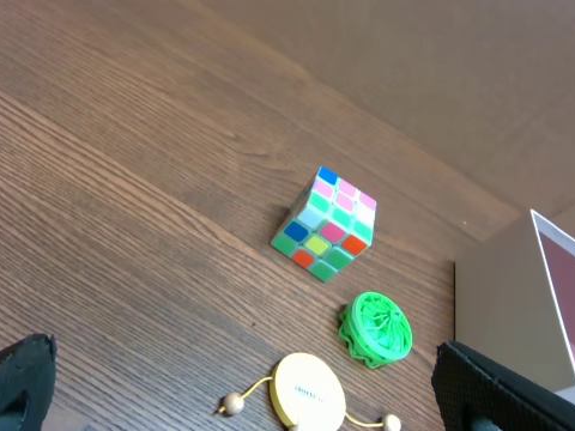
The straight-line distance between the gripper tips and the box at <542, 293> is 290 millimetres.
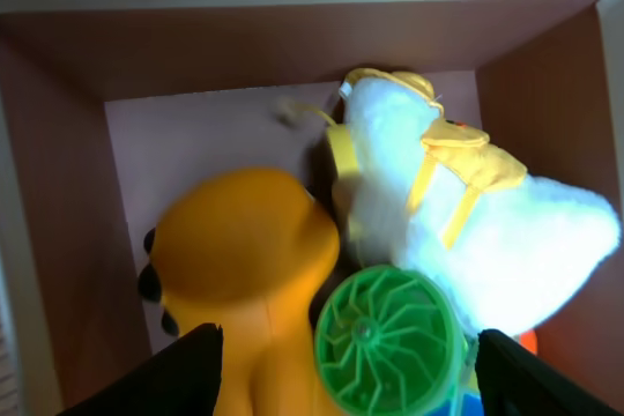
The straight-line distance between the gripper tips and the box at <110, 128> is 143 millimetres.
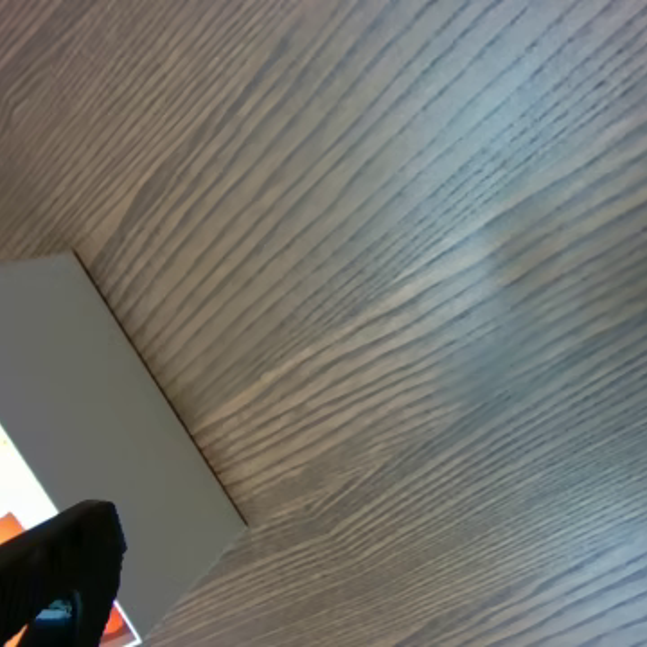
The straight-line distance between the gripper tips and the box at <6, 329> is 254 millimetres.
